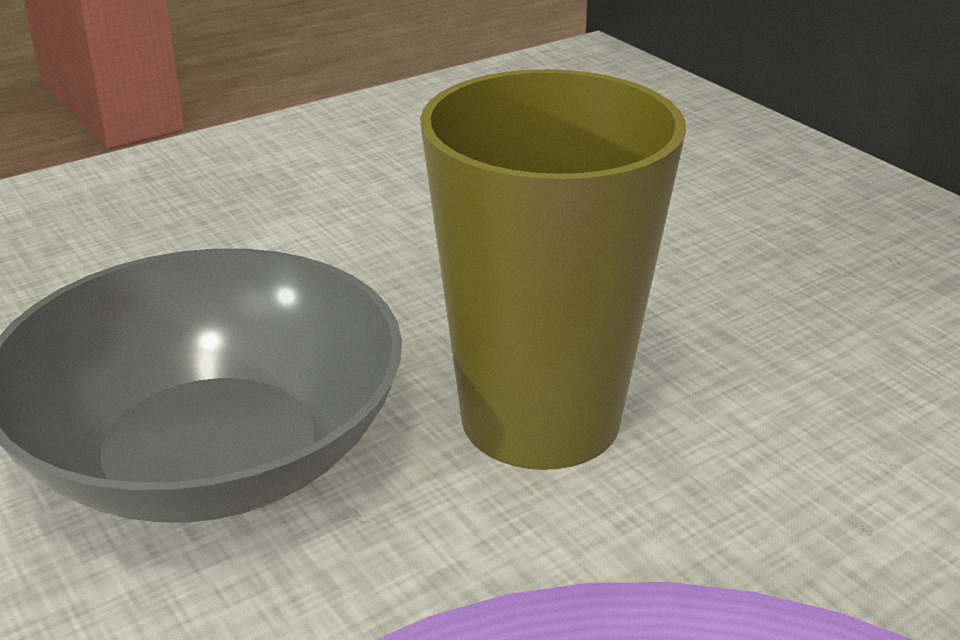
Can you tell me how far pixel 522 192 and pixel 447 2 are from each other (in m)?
2.38

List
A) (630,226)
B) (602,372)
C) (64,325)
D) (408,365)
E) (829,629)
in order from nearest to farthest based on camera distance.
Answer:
(829,629) → (630,226) → (602,372) → (64,325) → (408,365)

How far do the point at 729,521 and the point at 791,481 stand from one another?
0.095ft

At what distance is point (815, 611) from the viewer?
30.8 cm

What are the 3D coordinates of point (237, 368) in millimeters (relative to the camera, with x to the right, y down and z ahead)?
(-84, 17, 414)

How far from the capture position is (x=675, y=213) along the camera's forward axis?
52.2cm

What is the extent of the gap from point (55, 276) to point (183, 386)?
104 mm

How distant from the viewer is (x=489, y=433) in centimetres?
37.8

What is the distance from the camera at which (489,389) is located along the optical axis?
366mm

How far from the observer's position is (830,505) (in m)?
0.37

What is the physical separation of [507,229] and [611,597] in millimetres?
101

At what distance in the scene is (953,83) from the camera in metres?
0.52

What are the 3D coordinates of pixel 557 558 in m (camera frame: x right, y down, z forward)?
(0.022, 0.069, 0.347)

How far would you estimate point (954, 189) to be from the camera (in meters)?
0.54

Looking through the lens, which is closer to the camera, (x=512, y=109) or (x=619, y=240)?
(x=619, y=240)

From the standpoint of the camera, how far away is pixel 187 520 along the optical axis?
334 millimetres

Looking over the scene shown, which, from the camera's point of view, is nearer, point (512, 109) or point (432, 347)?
point (512, 109)

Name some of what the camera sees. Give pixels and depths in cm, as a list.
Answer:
- bowl [195,381]: 41.1 cm
